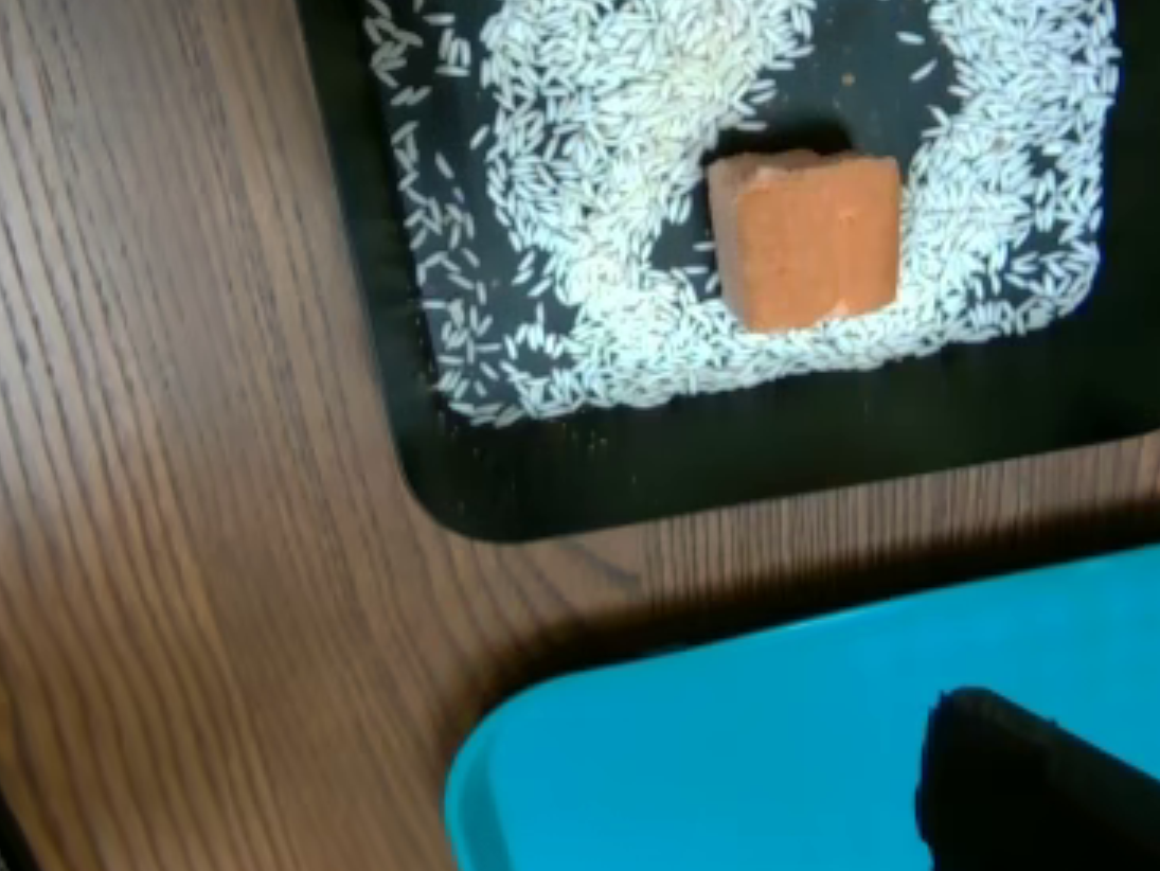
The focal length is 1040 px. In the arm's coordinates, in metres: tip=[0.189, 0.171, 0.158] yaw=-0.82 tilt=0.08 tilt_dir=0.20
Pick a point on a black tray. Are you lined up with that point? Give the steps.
Black tray: at (1078, 386)
Where the gripper would land: (407, 243)
Gap right in the image ≈ 0.171 m
Gap up in the image ≈ -0.037 m
Image right, in the arm's axes = (cos(yaw), sin(yaw)) = (cos(-0.82), sin(-0.82)) = (0.682, -0.731)
Image up, in the arm's axes = (-sin(yaw), cos(yaw)) = (0.731, 0.682)
Move = gap right · image right + gap up · image up = 0.171 · (0.682, -0.731) + (-0.037) · (0.731, 0.682) = (0.090, -0.150) m
Target = tip + move = (0.189, 0.171) + (0.090, -0.150) = (0.279, 0.021) m
Length of the move = √(0.090² + (-0.150)²) = 0.175 m
Lined up (within 0.02 m)? 0.175 ≥ 0.02, so no
